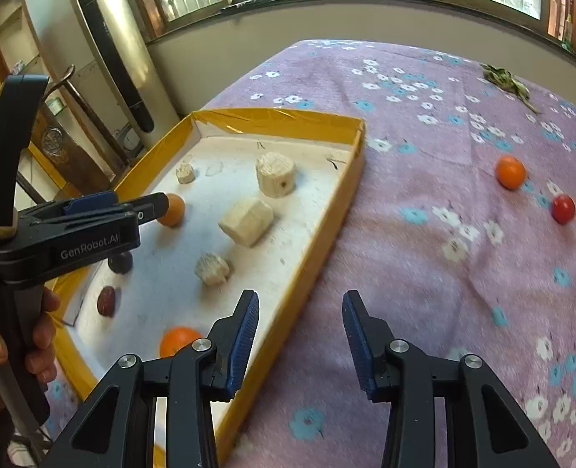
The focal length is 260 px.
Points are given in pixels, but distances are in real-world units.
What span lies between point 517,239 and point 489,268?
50 mm

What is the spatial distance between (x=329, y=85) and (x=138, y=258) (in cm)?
35.5

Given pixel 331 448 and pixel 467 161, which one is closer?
pixel 331 448

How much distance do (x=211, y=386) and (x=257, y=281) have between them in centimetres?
12.4

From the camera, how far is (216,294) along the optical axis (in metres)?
0.189

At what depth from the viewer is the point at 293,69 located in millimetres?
407

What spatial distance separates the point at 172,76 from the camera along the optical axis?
1539 millimetres

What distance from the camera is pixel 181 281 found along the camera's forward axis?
0.201 metres

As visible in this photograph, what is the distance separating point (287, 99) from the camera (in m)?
0.343

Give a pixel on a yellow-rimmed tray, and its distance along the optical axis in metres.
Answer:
(334, 218), 0.176 metres

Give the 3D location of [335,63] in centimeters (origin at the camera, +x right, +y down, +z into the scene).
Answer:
(8.2, -30.6, 38.0)

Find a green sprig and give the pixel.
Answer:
(504, 77)

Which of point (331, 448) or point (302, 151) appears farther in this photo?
point (302, 151)

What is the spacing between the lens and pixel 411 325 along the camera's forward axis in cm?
14.7

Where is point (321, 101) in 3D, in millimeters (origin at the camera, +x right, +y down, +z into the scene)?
(46, -183, 320)

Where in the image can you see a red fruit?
(562, 209)

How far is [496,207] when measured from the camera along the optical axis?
176mm

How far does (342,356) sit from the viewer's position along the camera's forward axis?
0.481 ft

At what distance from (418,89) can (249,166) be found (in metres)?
0.286

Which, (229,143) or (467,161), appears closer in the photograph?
(467,161)
